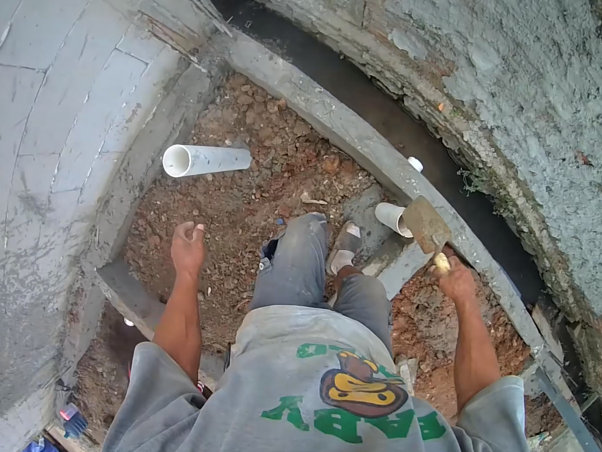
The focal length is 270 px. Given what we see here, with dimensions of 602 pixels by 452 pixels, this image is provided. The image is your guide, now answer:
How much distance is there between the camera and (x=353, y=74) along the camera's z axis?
53.29 inches

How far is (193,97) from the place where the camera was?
967 mm

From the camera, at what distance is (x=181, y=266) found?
18.89 inches

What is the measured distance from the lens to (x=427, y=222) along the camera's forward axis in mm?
637

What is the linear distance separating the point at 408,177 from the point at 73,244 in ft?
5.386

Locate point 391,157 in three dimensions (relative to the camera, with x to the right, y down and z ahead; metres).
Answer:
(0.338, -0.251, 0.943)

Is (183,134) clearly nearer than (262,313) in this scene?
No

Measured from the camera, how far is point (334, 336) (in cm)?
46.5

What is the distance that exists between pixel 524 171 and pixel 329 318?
1139mm

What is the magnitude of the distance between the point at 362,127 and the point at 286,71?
1.199ft

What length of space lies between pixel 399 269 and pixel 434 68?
2.812 ft

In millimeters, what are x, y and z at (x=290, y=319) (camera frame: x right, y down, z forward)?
(-18, 174, 483)

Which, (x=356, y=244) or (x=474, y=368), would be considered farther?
(x=356, y=244)

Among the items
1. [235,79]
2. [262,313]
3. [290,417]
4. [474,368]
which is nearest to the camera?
[290,417]

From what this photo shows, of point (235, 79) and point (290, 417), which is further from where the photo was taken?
point (235, 79)

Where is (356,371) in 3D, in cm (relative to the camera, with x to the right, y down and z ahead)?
(7.8, 20.0, 32.8)

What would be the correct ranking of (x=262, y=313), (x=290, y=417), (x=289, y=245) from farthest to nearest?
1. (x=289, y=245)
2. (x=262, y=313)
3. (x=290, y=417)

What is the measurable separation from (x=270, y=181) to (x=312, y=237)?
665 millimetres

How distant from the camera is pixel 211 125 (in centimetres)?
114.3

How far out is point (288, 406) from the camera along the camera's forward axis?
213 mm

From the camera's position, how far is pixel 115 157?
0.958 metres

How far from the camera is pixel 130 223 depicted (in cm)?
123.8

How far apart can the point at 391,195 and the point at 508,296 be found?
0.785m
